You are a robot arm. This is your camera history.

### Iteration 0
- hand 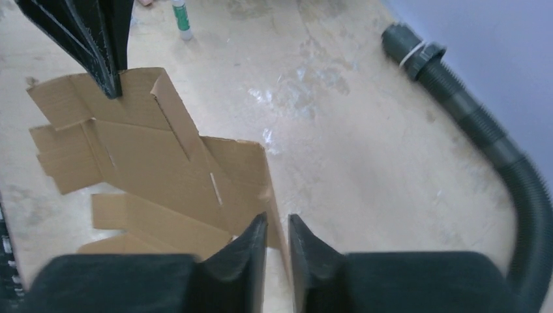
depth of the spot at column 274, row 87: 472 millimetres

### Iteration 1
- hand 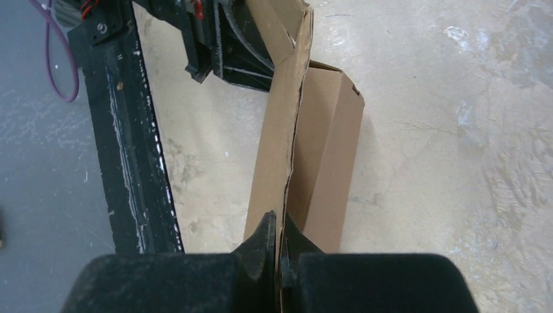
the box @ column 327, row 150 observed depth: 193 millimetres
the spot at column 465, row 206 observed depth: 268 millimetres
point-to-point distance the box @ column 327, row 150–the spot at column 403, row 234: 155 millimetres
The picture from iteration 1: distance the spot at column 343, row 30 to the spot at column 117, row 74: 331 millimetres
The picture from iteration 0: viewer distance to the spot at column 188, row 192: 232 millimetres

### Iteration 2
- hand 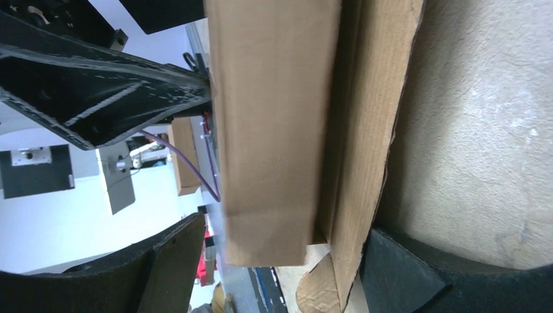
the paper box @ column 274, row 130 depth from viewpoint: 126 millimetres
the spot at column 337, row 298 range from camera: 155 millimetres
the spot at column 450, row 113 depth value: 90 millimetres
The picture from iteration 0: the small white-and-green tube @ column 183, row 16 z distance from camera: 434 millimetres
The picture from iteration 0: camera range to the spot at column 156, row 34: 477 millimetres
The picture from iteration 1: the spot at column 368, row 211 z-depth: 299 millimetres
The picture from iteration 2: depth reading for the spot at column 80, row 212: 2594 millimetres
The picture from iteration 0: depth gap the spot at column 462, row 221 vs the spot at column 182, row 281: 403 millimetres
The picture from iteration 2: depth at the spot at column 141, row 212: 2737 millimetres
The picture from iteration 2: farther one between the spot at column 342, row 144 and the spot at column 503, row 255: the spot at column 342, row 144
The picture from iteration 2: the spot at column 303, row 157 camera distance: 132 millimetres
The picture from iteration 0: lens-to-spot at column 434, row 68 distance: 469 millimetres
